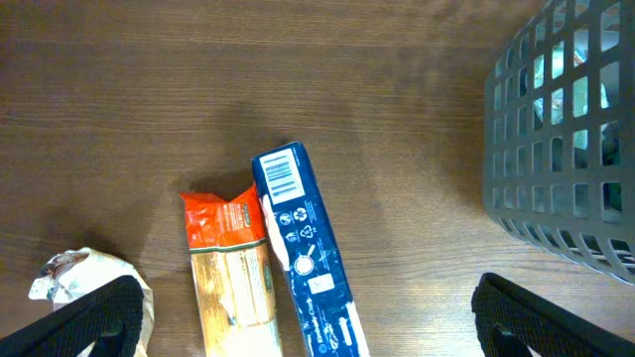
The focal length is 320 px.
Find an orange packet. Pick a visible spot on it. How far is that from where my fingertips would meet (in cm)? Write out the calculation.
Where the fingertips would meet: at (315, 293), depth ≈ 9.5 cm
Orange packet: at (233, 268), depth ≈ 32.5 cm
Forward = object depth − fingertip depth = 32.5 − 9.5 = 23.0 cm
Right of the fingertips ≈ -8.5 cm
Down from the fingertips ≈ 5.6 cm
Total distance = √(forward² + right² + down²) = √(23.0² + (-8.5)² + 5.6²) = 25.2 cm
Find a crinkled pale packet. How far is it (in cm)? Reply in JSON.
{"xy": [80, 283], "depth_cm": 31.0}
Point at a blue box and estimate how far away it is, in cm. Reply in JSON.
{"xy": [302, 259], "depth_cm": 29.5}
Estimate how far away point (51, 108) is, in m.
0.372
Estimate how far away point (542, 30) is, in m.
0.258
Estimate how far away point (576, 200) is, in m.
0.212
